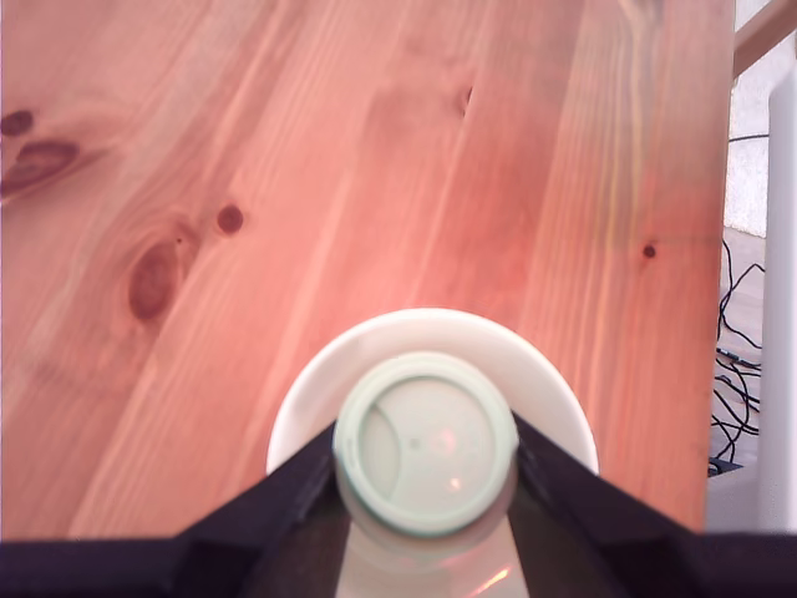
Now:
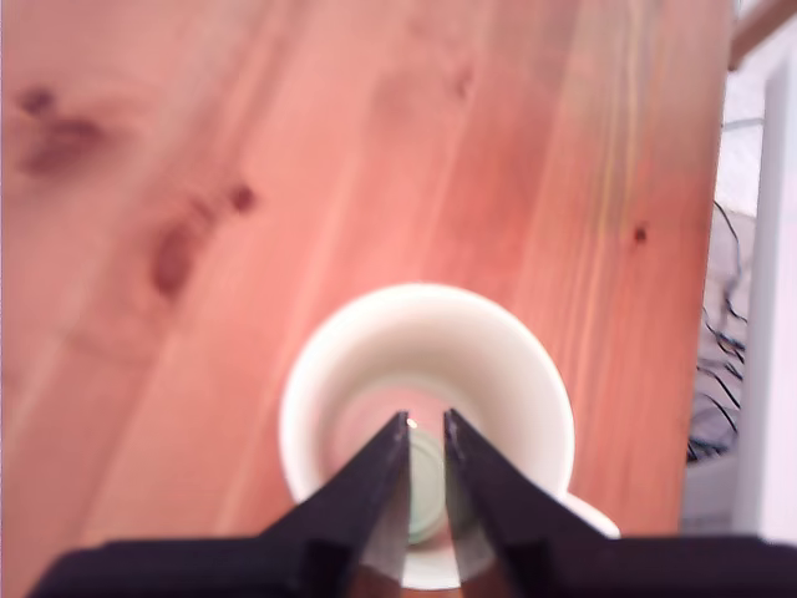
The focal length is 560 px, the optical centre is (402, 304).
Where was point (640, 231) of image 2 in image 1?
[649, 246]
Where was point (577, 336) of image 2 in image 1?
[589, 360]
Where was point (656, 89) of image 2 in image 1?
[659, 103]
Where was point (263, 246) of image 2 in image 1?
[251, 268]
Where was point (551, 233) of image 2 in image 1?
[556, 251]
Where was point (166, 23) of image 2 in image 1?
[151, 41]
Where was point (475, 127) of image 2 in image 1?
[473, 143]
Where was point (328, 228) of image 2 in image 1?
[320, 248]
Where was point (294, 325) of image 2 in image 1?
[284, 352]
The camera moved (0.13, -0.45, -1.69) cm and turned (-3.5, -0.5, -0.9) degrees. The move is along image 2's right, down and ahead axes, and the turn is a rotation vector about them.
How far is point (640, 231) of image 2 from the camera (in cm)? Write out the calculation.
Same point in image 1: (649, 246)
Lens distortion: small
Without the rotation = (649, 246) rotated by (3.5, 0.5, 0.9) degrees = (658, 215)
Shift in x = 658 - 640 = 18 px
Pixels from centre = 658 - 402 = 256 px
Depth = (focal length * move right - pixels from centre * move ahead) / shift = (560 * 0.13 - 256 * (-1.69)) / 18 = (72.8 - (-432.64)) / 18 = 505.44 / 18 = 28.1 cm
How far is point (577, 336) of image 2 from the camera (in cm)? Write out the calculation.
Same point in image 1: (589, 360)
Lens distortion: small
Without the rotation = (589, 360) rotated by (3.5, 0.5, 0.9) degrees = (593, 329)
Shift in x = 593 - 577 = 16 px
Pixels from centre = 593 - 402 = 191 px
Depth = (focal length * move right - pixels from centre * move ahead) / shift = (560 * 0.13 - 191 * (-1.69)) / 16 = (72.8 - (-322.79)) / 16 = 395.59 / 16 = 24.7 cm
